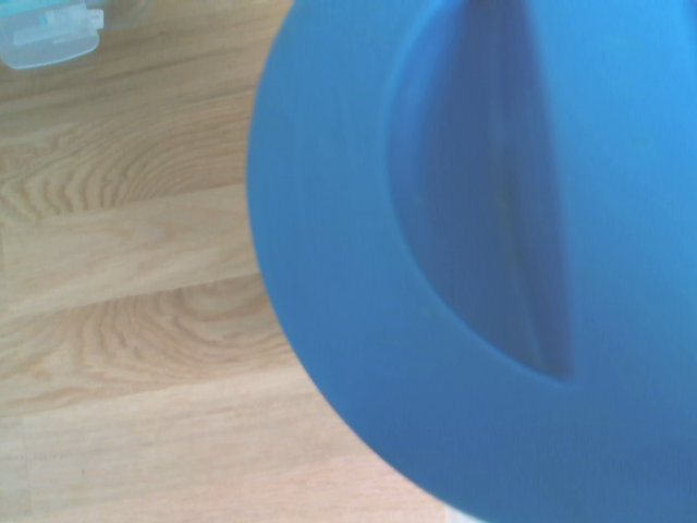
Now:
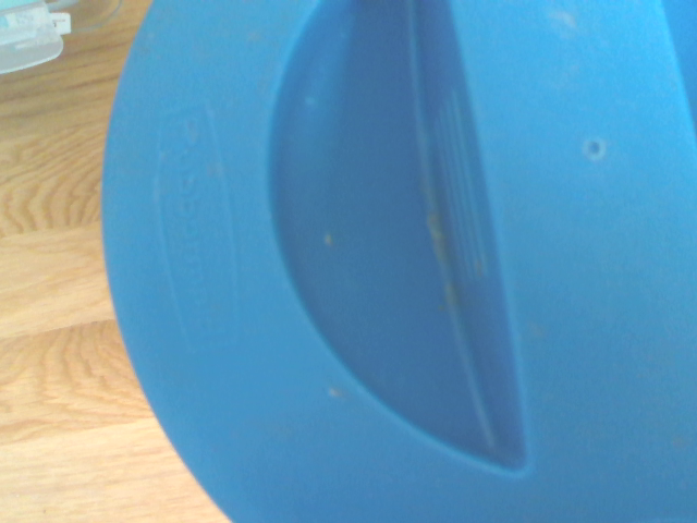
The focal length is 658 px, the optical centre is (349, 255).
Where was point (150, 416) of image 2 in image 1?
[180, 384]
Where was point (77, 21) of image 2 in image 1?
[109, 17]
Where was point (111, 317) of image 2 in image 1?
[144, 291]
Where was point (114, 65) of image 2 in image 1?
[144, 58]
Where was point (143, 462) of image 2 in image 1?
[174, 426]
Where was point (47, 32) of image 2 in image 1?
[84, 27]
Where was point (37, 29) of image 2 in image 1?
[74, 25]
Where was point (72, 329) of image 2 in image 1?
[107, 303]
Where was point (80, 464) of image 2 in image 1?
[115, 428]
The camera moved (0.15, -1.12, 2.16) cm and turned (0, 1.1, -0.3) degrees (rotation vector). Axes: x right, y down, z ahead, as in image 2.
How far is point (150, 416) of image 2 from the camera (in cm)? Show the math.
In image 1: (180, 384)
Lens distortion: small
Without the rotation = (180, 384) rotated by (0, -1.1, 0.3) degrees = (166, 384)
Parallax in y = 384 - 416 = -32 px
Pixels from centre = 384 - 255 = 129 px
Depth = (focal length * move down - pixels from centre * move ahead) / parallax = (658 * (-1.12) - 129 * 2.16) / (-32) = (-736.96 - 278.64) / (-32) = -1015.6 / (-32) = 31.7 cm
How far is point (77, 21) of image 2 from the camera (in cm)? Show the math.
In image 1: (109, 17)
Lens distortion: small
Without the rotation = (109, 17) rotated by (0, -1.1, 0.3) degrees = (96, 14)
Parallax in x = 96 - 77 = 19 px
Pixels from centre = 96 - 349 = -253 px
Depth = (focal length * move right - pixels from centre * move ahead) / parallax = (658 * 0.15 - (-253) * 2.16) / 19 = (98.7 - (-546.48)) / 19 = 645.18 / 19 = 34.0 cm
